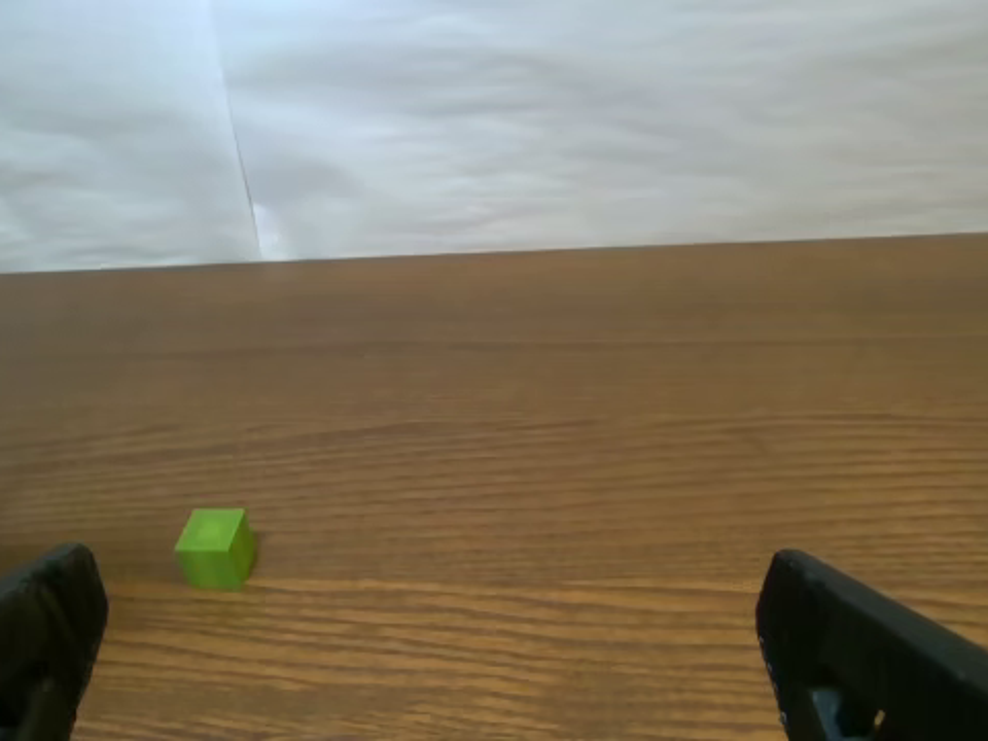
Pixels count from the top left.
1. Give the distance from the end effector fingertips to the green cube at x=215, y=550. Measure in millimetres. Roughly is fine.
approximately 236 millimeters
